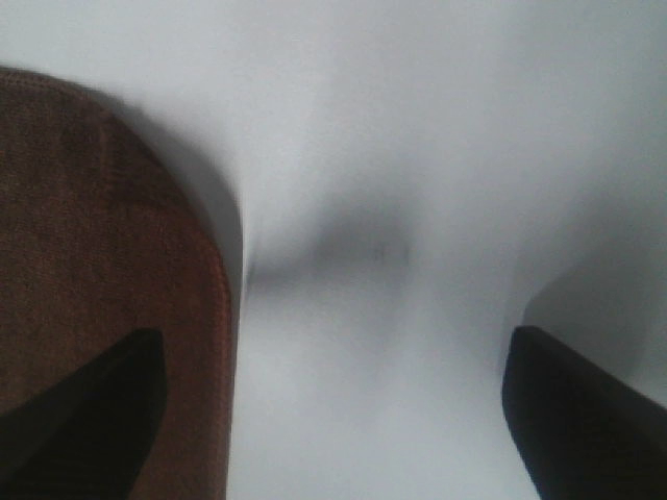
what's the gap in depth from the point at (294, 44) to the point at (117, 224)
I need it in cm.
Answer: 2.2 centimetres.
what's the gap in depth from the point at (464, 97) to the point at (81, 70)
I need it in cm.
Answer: 2.7 centimetres.
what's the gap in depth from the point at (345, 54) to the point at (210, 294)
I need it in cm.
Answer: 2.1 centimetres.
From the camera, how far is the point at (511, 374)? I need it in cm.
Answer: 11.7 centimetres.
